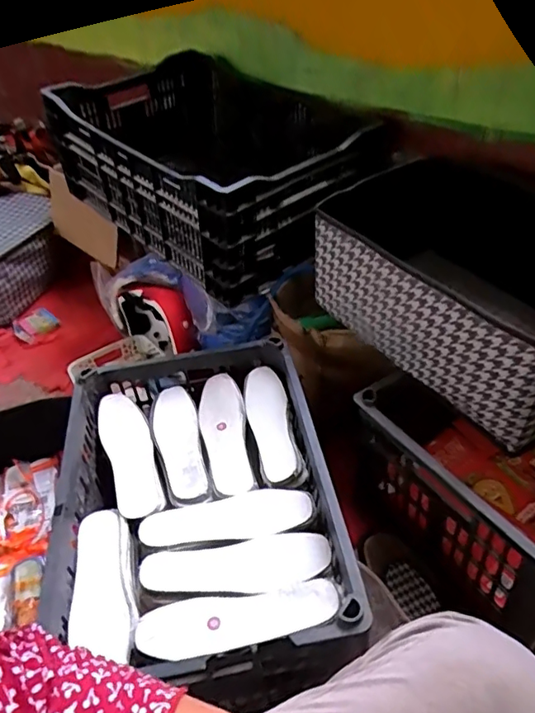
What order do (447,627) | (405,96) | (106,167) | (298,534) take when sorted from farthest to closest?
(106,167)
(405,96)
(298,534)
(447,627)

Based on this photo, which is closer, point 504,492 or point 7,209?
point 504,492

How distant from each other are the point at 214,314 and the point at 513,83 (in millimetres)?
660

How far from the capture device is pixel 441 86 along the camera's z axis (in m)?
0.92

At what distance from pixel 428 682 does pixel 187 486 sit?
472mm

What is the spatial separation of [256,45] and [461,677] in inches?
46.10

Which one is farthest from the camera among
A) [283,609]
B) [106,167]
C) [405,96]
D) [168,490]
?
[106,167]

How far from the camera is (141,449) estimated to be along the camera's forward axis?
0.82 metres

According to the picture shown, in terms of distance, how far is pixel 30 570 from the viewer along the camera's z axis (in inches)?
33.29

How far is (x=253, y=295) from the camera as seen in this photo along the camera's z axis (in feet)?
3.24

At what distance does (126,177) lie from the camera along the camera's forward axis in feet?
3.29

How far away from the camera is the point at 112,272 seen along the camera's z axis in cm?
132.6

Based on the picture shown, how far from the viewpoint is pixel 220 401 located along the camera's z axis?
87.7 centimetres

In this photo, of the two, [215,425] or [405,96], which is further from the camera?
[405,96]

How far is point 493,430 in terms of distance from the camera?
27.77 inches

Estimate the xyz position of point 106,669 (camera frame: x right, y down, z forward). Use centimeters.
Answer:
(-9.0, 17.4, 30.2)

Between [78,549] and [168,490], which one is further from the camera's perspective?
[168,490]

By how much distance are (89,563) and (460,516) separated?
481mm

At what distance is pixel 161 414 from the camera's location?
2.893 ft

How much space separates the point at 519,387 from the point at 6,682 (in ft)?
1.89

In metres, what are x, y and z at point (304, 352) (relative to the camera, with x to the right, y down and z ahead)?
(0.064, -0.006, 0.942)

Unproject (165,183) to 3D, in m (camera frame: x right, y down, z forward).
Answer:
(-0.174, -0.295, 0.927)

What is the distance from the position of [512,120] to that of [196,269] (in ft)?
2.08
